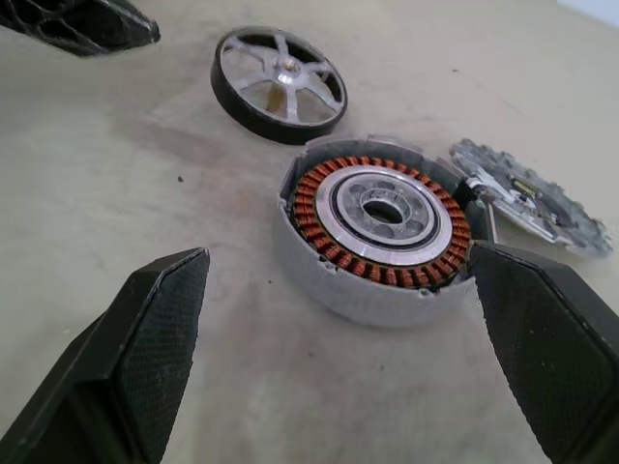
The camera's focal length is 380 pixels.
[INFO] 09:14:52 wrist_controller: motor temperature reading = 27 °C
The spot at <285, 79> and the housing near <373, 228>: which one is nearer to the camera?
The housing near <373, 228>.
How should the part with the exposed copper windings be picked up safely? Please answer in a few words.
By its outer casing, avoiding the windings.
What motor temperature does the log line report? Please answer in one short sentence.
The reported motor temperature is 27 °C.
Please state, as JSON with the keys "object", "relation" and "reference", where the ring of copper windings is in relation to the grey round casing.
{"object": "ring of copper windings", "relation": "in", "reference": "grey round casing"}
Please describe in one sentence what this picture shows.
The picture shows a disassembled electric motor on a pale surface, with several separate parts lying near one another and dark gripper fingers at the edges of the view.
